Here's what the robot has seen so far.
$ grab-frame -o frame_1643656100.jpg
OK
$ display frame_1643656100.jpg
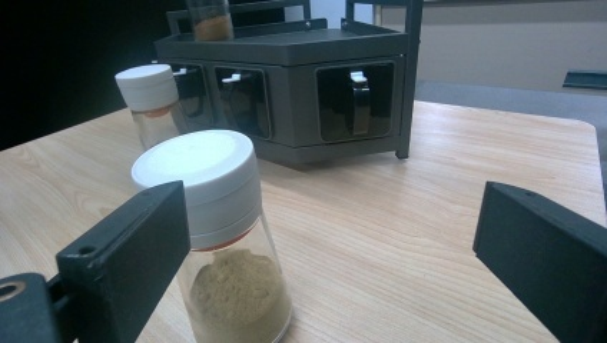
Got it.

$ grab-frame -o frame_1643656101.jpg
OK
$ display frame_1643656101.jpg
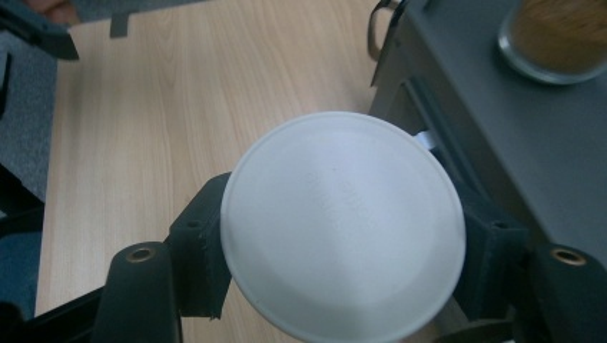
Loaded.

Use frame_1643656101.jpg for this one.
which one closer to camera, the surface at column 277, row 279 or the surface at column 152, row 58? It looks like the surface at column 277, row 279 is nearer.
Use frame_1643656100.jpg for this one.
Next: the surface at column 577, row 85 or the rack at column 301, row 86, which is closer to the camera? The rack at column 301, row 86, by the look of it.
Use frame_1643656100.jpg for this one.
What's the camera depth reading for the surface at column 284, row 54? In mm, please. Roughly 312mm.
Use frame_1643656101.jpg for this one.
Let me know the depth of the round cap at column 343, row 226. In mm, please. Estimated at 84mm.
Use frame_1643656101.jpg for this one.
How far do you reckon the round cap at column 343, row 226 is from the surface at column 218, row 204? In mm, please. Roughly 34mm in a straight line.
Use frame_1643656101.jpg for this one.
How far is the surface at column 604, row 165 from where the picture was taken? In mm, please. Approximately 208mm.
